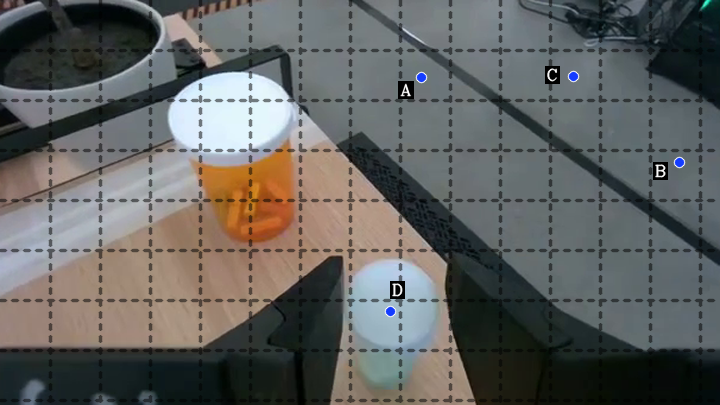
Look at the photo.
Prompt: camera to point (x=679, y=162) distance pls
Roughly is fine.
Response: 1.7 metres

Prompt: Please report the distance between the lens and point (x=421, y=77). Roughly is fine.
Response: 1.9 metres

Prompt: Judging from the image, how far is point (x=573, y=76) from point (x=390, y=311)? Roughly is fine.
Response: 2.3 metres

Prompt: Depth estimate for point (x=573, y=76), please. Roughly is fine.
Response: 2.0 metres

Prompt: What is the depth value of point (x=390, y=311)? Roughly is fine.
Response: 0.1 metres

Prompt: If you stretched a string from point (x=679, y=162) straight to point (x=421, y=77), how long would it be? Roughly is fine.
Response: 1.2 metres

